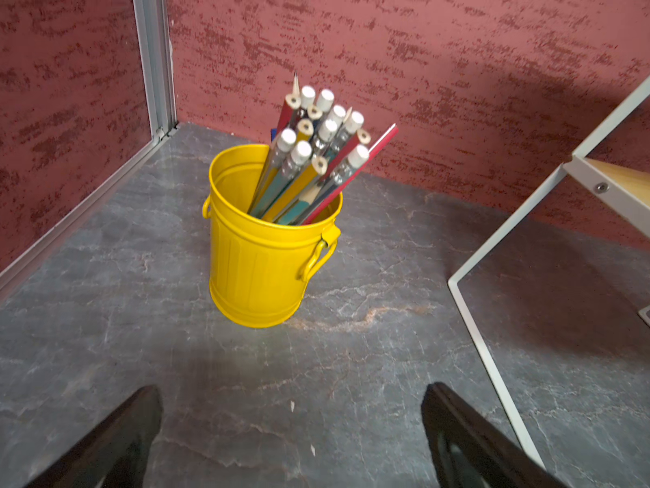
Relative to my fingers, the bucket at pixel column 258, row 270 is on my left.
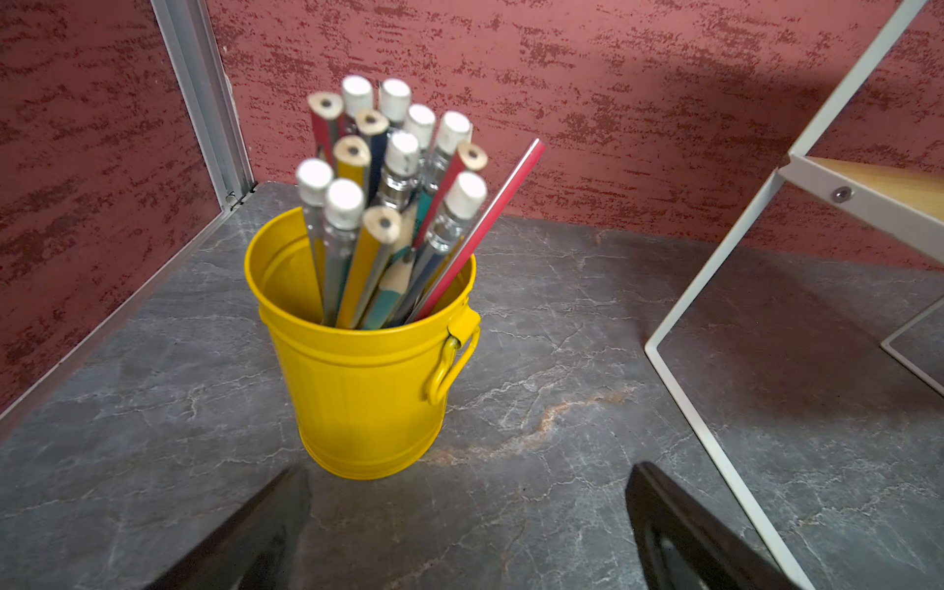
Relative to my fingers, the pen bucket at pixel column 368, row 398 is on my left.
